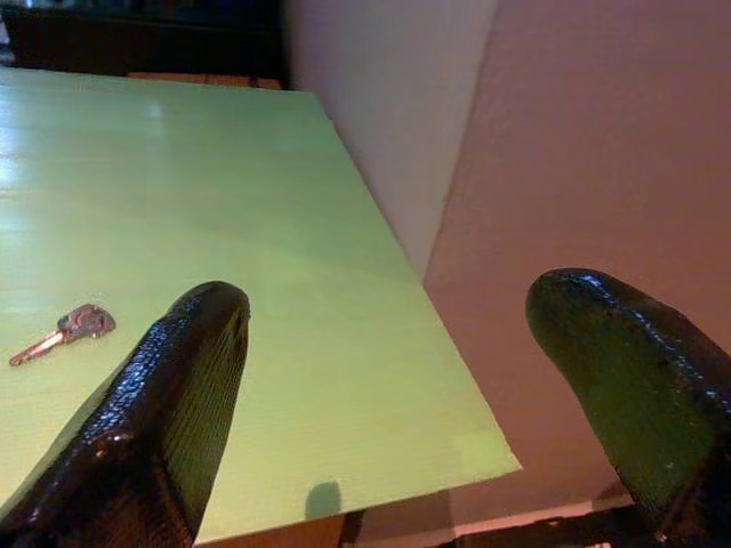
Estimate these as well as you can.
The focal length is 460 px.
Looking through the camera, the spot at pixel [353, 332] is about 281mm away.
The distance between the lens and the spot at pixel [431, 290] is 339mm.
The camera is separated from the spot at pixel [86, 367] by 230mm.
Measured from the camera, the spot at pixel [464, 417] is 244mm away.
The spot at pixel [346, 451] and the spot at pixel [707, 501] differ in depth, and the closer of them is the spot at pixel [707, 501].
Measured from the camera, the spot at pixel [616, 312] is 75mm away.
